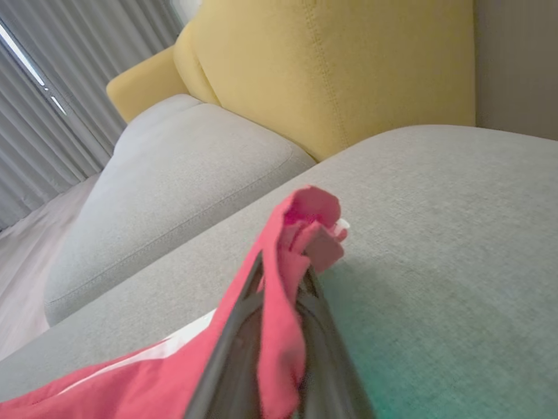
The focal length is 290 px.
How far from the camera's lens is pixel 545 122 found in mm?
459

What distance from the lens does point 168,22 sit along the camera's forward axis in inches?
116.34

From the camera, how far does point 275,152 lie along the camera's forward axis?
1.793 feet

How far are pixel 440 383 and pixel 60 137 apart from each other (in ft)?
12.34

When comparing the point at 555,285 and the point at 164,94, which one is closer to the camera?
the point at 555,285

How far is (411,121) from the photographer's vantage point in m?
0.49

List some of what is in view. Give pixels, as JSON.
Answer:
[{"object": "red cloth", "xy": [283, 326]}]

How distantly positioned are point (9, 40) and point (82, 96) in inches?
27.67

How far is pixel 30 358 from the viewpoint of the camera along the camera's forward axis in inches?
10.52

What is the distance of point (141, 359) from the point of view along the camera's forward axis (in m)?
0.17

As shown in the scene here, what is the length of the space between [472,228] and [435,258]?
0.04 m

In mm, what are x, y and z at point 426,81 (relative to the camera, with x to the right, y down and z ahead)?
(239, -206, 477)

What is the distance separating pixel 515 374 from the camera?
0.11m

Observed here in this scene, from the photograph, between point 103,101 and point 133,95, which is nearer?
point 133,95

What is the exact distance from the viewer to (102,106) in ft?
9.84

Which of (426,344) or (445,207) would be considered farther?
(445,207)

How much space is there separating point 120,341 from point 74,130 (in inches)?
138.74

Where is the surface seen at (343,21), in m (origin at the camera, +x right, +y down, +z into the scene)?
(0.086, -0.253, 0.403)
